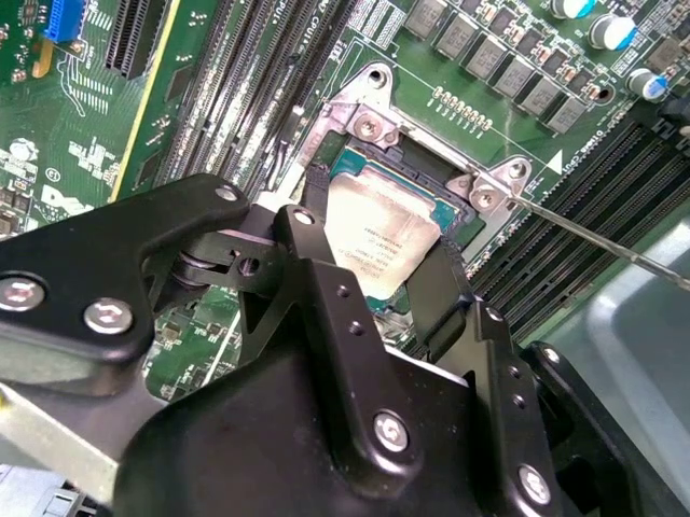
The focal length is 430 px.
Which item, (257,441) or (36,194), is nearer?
(257,441)

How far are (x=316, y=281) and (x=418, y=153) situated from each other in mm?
77

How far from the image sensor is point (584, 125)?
0.13 meters

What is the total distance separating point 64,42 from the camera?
128mm

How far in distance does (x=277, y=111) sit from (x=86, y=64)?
61mm

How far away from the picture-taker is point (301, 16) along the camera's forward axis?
12.0 cm

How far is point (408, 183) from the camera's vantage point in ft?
0.46

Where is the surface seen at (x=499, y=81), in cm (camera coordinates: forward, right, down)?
(12.3, 4.5, -5.1)

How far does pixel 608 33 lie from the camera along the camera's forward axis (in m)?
0.11

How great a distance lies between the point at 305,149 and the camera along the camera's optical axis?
142 millimetres

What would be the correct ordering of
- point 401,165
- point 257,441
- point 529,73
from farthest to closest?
point 401,165
point 529,73
point 257,441

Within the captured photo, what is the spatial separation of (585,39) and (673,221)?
7.4cm

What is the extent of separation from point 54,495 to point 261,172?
0.21m

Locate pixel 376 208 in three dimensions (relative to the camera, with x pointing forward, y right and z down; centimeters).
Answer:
(14.0, 1.1, -1.6)

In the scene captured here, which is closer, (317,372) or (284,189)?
(317,372)

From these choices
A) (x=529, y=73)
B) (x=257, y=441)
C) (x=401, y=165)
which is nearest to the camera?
(x=257, y=441)

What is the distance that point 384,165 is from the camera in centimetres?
13.9

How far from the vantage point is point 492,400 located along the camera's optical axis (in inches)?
3.21

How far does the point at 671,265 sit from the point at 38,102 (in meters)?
0.23

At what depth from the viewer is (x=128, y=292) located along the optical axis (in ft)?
0.22

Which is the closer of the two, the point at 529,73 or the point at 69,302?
the point at 69,302

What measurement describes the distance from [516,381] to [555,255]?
8.6cm

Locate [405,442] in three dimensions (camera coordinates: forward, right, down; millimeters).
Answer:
(61, 9, 27)
